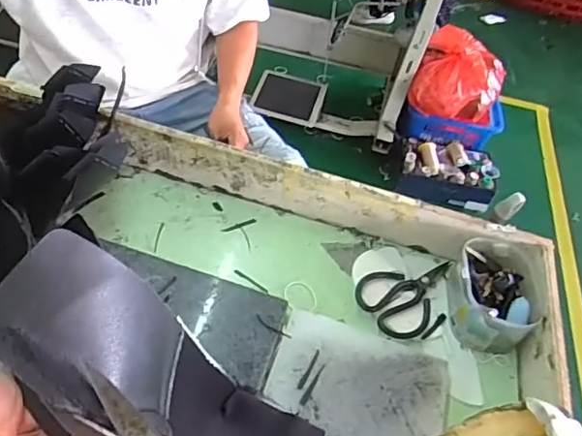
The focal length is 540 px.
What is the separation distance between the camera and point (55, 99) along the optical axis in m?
0.671

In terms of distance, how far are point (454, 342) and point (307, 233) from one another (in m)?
0.244

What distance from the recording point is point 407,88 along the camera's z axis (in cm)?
184.0

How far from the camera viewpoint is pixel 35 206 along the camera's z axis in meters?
0.661

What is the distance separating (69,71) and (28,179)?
15.5 cm

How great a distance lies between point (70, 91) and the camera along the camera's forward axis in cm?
67.6

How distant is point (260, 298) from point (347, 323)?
11.8 cm

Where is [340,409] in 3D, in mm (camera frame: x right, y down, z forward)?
(53, 212, 633)

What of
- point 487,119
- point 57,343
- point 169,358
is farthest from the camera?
point 487,119

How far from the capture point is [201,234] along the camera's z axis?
796 mm

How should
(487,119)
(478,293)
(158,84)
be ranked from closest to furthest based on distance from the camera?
(478,293) < (158,84) < (487,119)

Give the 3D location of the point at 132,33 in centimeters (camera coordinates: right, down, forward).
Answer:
(-30.3, -35.2, 99.7)

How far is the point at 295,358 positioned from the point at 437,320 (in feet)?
0.687

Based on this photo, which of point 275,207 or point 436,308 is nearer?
point 436,308

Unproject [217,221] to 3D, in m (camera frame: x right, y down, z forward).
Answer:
(-0.111, 0.005, 0.815)

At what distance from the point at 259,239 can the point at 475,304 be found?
0.300 m

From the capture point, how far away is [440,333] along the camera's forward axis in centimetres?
74.0

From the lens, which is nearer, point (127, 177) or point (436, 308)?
point (436, 308)

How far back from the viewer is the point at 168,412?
0.923 ft

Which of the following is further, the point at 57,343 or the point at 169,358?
the point at 169,358

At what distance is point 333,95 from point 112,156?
6.078 ft

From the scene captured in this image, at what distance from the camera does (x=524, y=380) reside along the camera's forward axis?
0.710 meters

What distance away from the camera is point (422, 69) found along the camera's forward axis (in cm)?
180.0
